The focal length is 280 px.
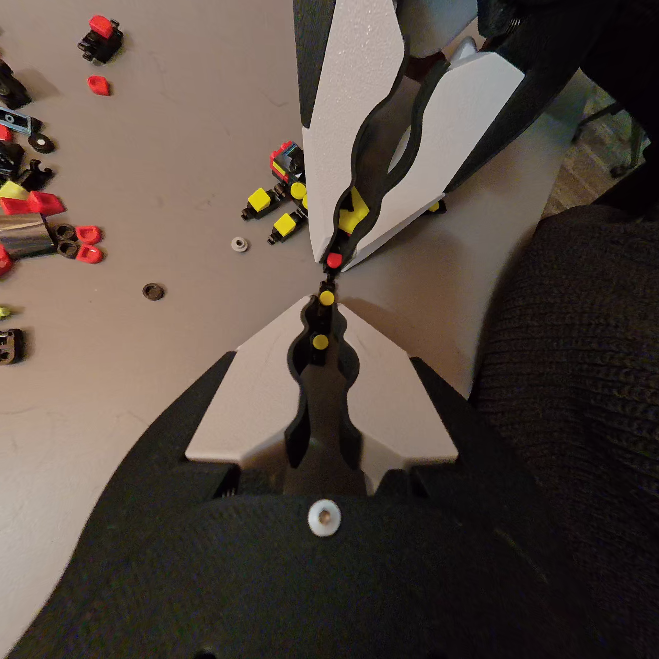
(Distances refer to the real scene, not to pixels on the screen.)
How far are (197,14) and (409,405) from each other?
0.244 meters

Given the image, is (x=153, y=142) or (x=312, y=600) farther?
(x=153, y=142)

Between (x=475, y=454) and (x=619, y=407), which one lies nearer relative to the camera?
(x=475, y=454)

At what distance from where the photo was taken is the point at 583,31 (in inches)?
3.25

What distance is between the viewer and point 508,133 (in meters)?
0.101

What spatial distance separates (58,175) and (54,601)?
0.163m

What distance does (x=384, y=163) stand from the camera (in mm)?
186

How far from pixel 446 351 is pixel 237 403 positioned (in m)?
0.141

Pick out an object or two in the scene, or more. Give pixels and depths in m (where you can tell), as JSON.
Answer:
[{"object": "dark ring", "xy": [153, 291]}, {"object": "dark knit sleeve", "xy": [570, 356], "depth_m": 0.136}, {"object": "grey table", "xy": [178, 356], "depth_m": 0.130}, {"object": "grey stud", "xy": [239, 244], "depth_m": 0.146}]

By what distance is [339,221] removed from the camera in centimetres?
14.6

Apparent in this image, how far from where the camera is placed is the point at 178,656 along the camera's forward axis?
36 mm

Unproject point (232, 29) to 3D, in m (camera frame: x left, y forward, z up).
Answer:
(0.059, 0.168, 0.182)

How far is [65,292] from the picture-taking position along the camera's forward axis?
0.395ft

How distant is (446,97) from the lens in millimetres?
95

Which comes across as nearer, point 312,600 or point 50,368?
point 312,600

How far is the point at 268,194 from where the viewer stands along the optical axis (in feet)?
0.483

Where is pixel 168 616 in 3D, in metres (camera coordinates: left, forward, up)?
(0.023, 0.040, -0.041)

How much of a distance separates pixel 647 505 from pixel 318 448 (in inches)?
5.31
